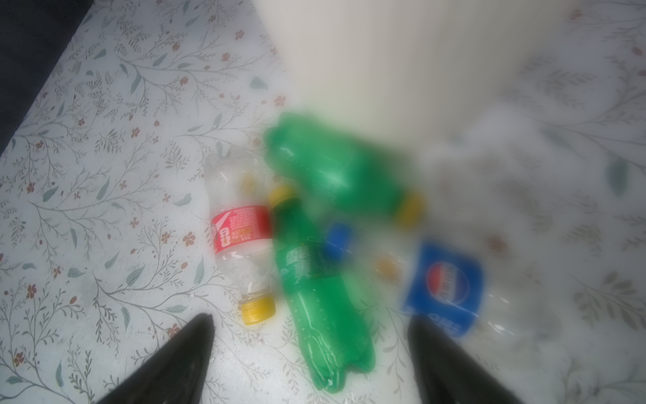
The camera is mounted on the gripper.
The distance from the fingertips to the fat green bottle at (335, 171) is 12.3 centimeters.
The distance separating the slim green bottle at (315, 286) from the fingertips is 7.5 centimeters.
